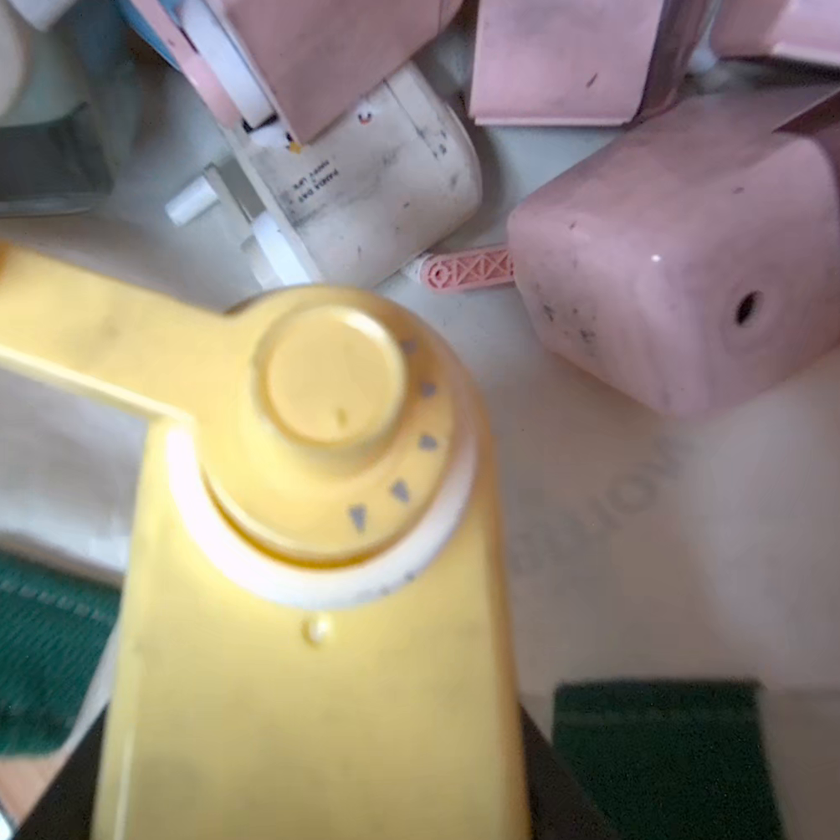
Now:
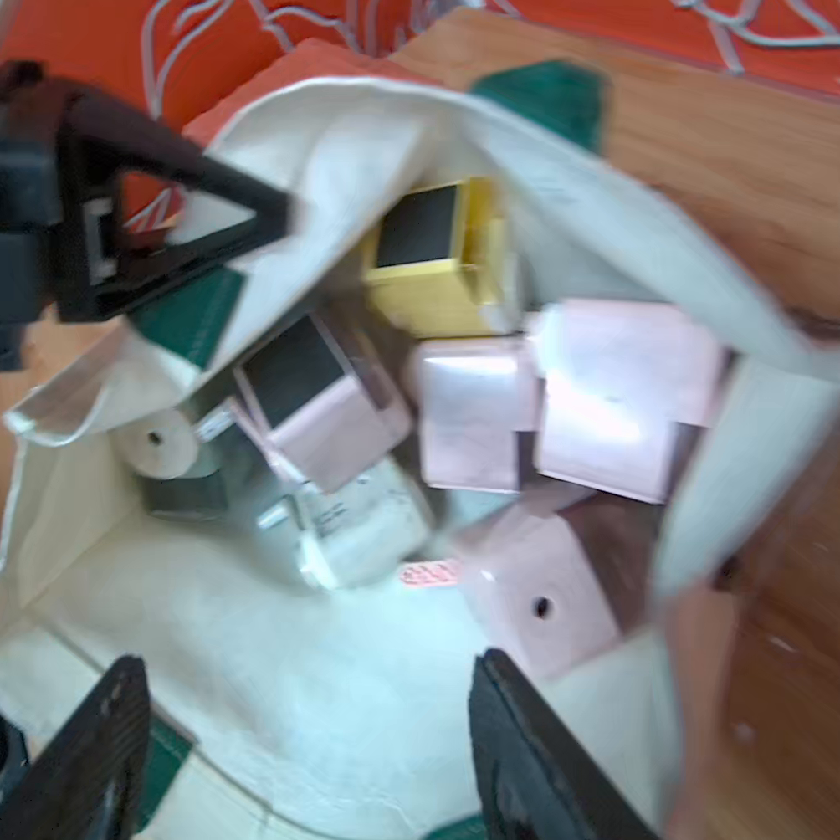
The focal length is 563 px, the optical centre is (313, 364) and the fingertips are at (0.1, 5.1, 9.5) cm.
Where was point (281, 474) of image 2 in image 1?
[213, 104]
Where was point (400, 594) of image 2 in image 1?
[427, 303]
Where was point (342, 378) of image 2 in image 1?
out of view
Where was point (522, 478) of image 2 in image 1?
[649, 93]
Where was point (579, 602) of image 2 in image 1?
[809, 291]
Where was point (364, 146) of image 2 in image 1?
out of view
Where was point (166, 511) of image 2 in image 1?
out of view
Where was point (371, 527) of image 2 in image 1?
[385, 200]
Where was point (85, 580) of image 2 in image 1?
out of view
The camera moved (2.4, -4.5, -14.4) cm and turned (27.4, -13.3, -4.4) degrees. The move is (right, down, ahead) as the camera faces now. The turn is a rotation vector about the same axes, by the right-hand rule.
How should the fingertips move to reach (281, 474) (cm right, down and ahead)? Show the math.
Match in image 1: (213, 104)
Lens distortion: small, but non-square pixels can throw off triangulation
Depth ≈ 28.3 cm
Right of the camera ≈ -1.6 cm
Down from the camera ≈ 5.2 cm
From the fingertips = (right, down, depth) - fingertips = (-1.6, 5.2, 28.3) - (0.1, 5.1, 9.5) = (-1.7, 0.1, 18.8) cm
Would the fingertips close on that exact spot? no
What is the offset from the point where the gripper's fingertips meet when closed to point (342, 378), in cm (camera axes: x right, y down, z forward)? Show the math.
Match in image 1: out of view, so can't triangulate
Depth ≈ 26.3 cm
Right of the camera = (x - centre x) · depth / focal length = (342 - 313) · 26.3 / 563 = 1.4 cm
Down from the camera = (y - centre y) · depth / focal length = (378 - 364) · 26.3 / 563 = 0.7 cm
From the fingertips = (right, down, depth) - fingertips = (1.4, 0.7, 26.3) - (0.1, 5.1, 9.5) = (1.3, -4.4, 16.8) cm
Would the fingertips close on that exact spot? no
